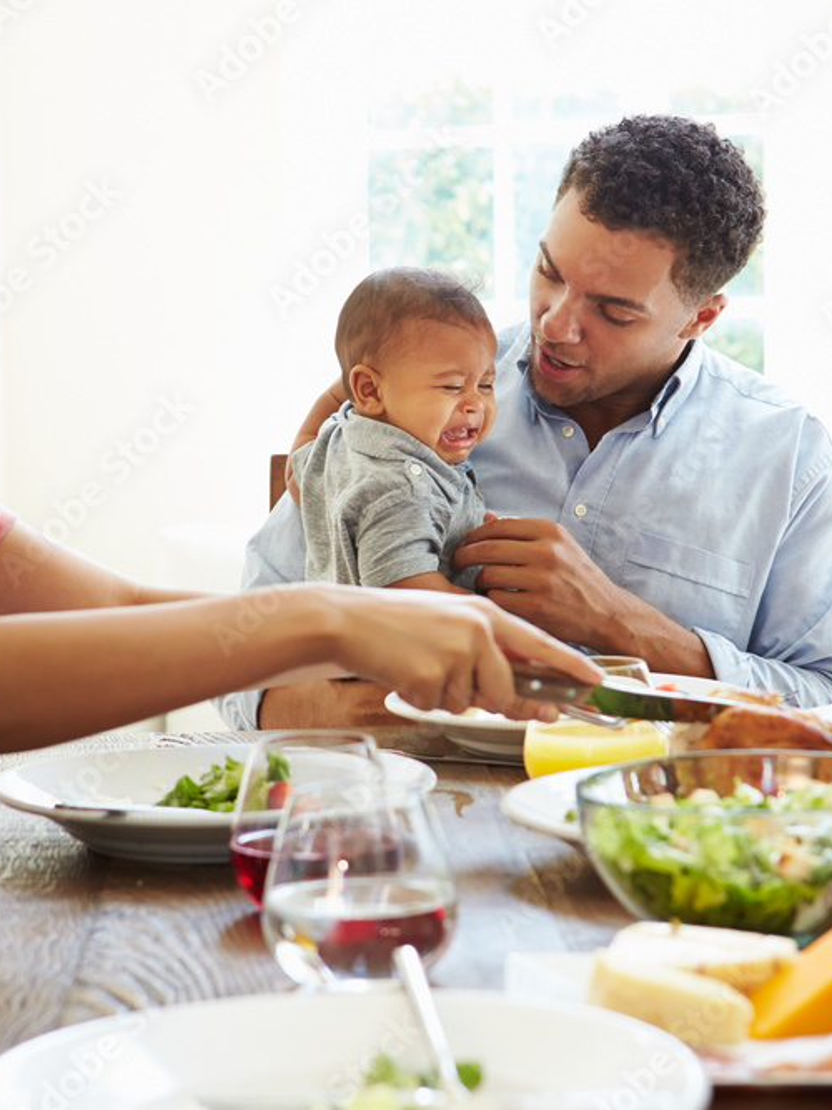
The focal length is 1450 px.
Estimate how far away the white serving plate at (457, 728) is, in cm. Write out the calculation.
Edge pixels: (385, 704), (526, 732)
Physical size across the line of sight: about 14.7 cm
Size in pixels = sqrt((526 - 385)^2 + (732 - 704)^2) = 144 px
Distance from the camera = focal length * physical size / size in pixels = 1450 * 14.7 / 144 = 148.0 cm
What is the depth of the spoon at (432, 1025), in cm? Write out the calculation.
Edge pixels: (401, 946), (460, 1106)
Physical size across the line of sight: about 8.0 cm
Size in pixels = sqrt((460 - 401)^2 + (1106 - 946)^2) = 171 px
Distance from the camera = focal length * physical size / size in pixels = 1450 * 8.0 / 171 = 67.8 cm
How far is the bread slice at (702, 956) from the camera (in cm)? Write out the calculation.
Edge pixels: (614, 936), (789, 961)
Physical size across the line of sight: about 9.8 cm
Size in pixels = sqrt((789 - 614)^2 + (961 - 936)^2) = 177 px
Distance from the camera = focal length * physical size / size in pixels = 1450 * 9.8 / 177 = 80.3 cm
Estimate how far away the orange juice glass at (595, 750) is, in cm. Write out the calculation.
Edge pixels: (523, 759), (666, 734)
Physical size across the line of sight: about 13.1 cm
Size in pixels = sqrt((666 - 523)^2 + (759 - 734)^2) = 145 px
Distance from the camera = focal length * physical size / size in pixels = 1450 * 13.1 / 145 = 131.0 cm
